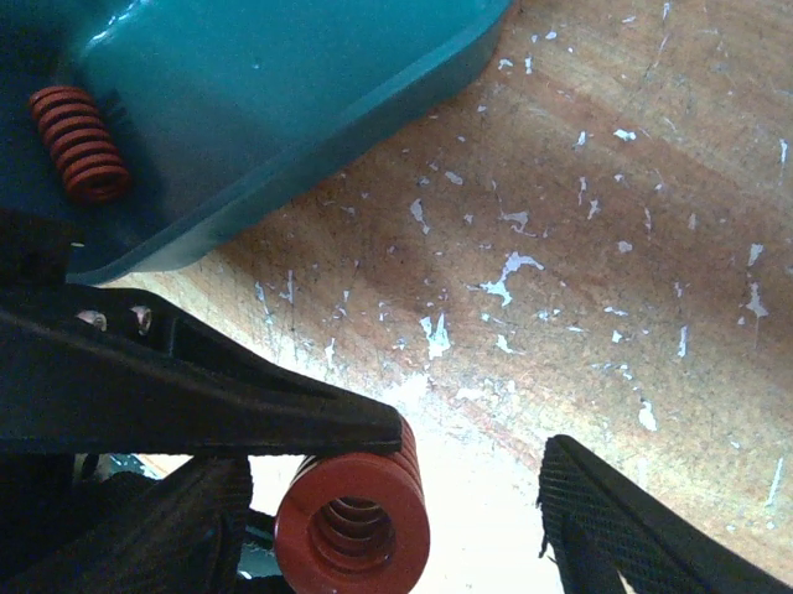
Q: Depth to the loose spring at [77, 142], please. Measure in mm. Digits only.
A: 229
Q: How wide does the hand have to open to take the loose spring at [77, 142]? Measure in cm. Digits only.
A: 2.9
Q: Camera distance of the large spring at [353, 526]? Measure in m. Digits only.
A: 0.099
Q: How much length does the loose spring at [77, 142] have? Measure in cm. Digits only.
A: 5.8
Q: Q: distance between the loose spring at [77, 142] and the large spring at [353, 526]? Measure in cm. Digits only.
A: 22.8
